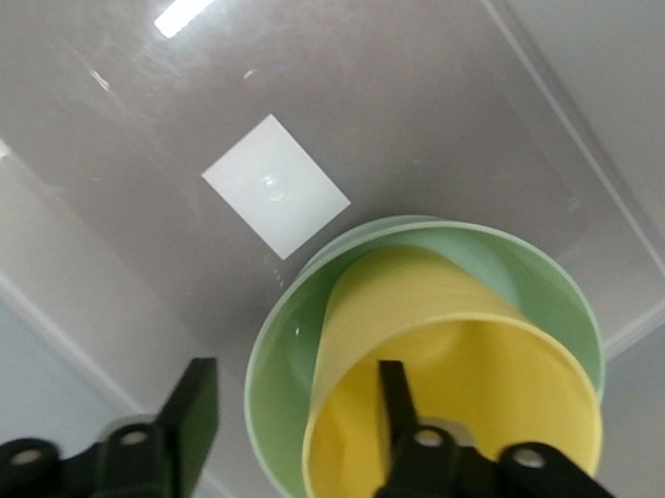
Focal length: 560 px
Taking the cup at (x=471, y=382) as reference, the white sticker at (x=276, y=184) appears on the left side in the photo.
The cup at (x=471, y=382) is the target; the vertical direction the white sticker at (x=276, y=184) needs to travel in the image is down.
